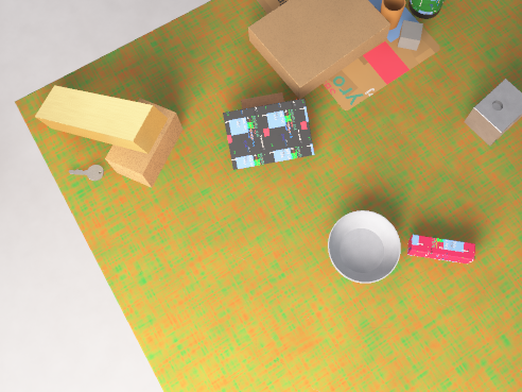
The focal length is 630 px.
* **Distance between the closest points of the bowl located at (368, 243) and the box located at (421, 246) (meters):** 0.017
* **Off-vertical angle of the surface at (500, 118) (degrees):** 90
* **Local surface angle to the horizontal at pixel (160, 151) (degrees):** 89
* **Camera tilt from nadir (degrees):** 16
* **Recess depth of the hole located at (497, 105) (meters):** 0.010
